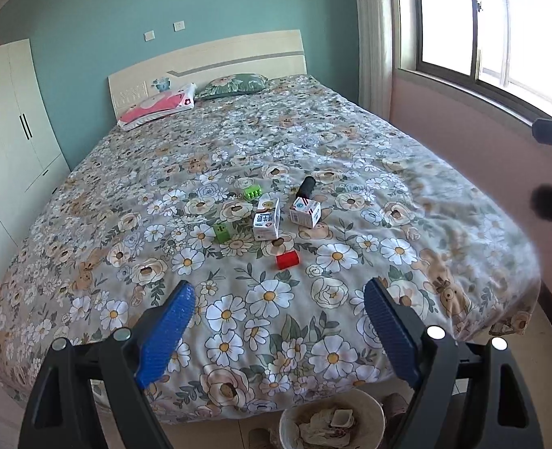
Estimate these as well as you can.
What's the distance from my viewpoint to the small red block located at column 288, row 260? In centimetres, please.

It's roughly 47.1 centimetres from the lens.

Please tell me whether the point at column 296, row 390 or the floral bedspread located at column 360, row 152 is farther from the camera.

The floral bedspread located at column 360, row 152 is deeper.

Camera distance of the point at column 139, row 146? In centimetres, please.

Roughly 120.5 centimetres.

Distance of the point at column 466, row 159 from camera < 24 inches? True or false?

False

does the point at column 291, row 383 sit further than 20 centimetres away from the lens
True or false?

True

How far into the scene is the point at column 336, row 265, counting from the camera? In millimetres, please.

It's roughly 455 millimetres from the lens.

